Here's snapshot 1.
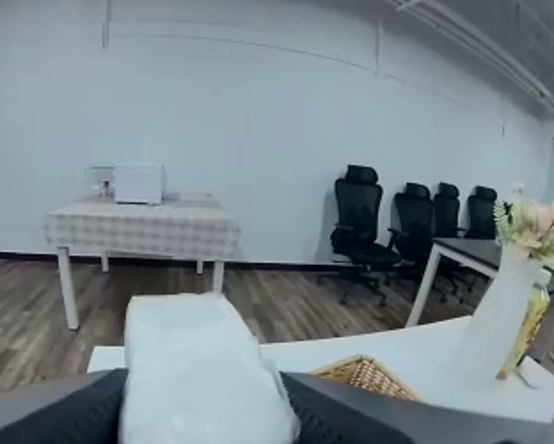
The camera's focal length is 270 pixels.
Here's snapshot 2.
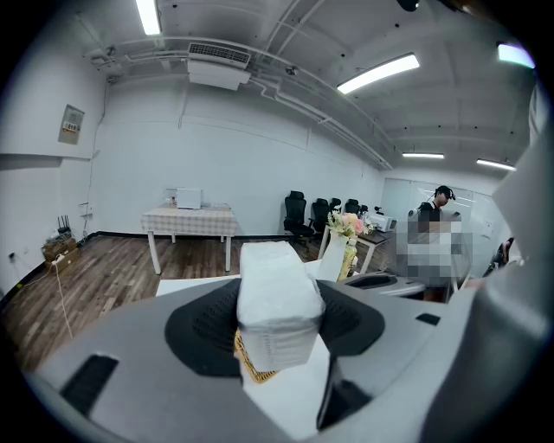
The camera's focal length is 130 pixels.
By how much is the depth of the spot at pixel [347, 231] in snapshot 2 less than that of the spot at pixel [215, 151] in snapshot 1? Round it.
6 feet
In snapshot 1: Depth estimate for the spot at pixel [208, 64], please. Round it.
7 feet
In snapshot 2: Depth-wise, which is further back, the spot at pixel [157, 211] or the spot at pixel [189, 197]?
The spot at pixel [189, 197]
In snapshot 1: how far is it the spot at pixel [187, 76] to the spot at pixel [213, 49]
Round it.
1 foot
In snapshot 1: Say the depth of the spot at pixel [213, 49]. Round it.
7 feet
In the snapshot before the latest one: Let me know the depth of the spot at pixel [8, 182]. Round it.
5 feet
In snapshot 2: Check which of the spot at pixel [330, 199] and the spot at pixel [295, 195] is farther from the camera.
The spot at pixel [330, 199]
